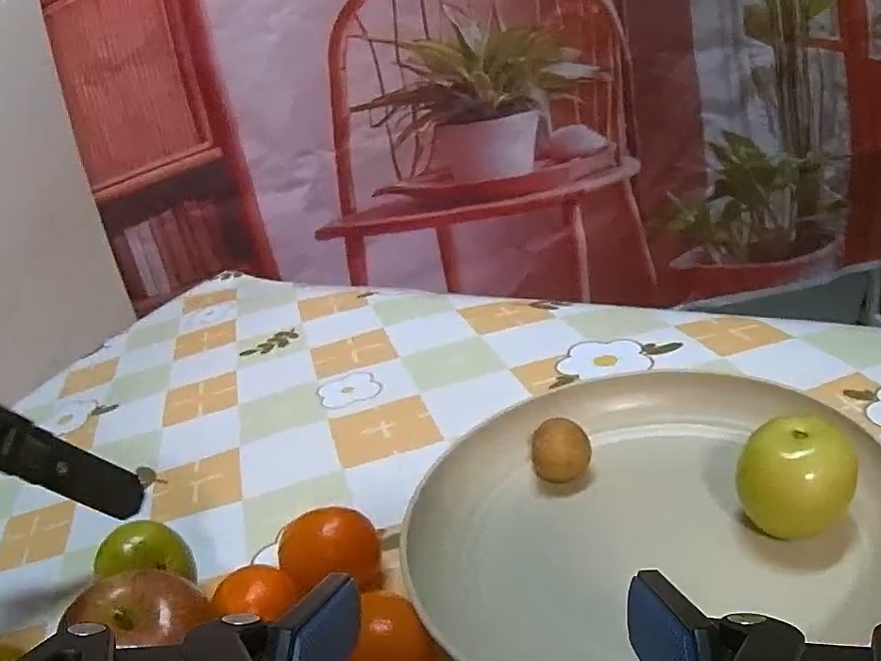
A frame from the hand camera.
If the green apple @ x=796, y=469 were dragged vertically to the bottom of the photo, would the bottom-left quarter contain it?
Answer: no
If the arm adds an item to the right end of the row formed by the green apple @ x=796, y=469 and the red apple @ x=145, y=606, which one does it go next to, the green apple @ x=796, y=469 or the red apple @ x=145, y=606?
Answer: the green apple
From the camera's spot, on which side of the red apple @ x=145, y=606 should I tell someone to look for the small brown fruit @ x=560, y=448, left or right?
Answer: right
